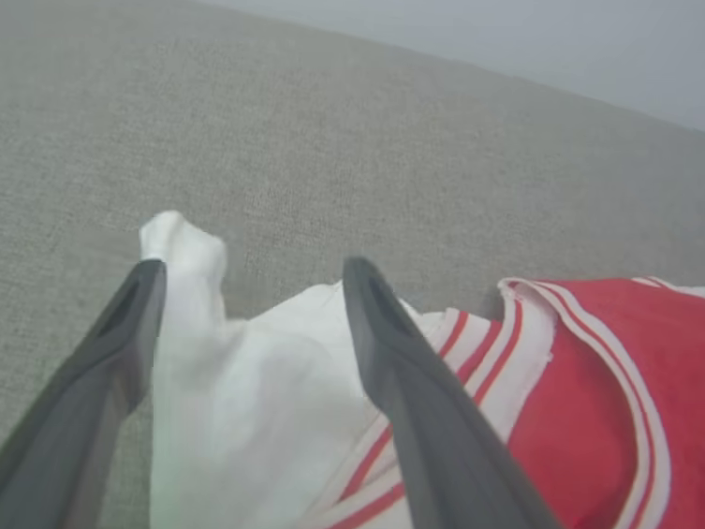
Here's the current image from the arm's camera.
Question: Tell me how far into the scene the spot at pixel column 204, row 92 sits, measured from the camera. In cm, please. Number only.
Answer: 26.8

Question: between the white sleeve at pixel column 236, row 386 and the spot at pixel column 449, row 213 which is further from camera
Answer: spot at pixel column 449, row 213

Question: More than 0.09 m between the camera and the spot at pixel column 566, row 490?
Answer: yes

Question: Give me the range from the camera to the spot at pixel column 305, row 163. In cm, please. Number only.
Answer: 25.1

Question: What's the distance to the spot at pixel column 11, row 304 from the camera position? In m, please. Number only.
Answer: 0.156

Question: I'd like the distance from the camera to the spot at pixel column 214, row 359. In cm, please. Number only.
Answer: 15.5

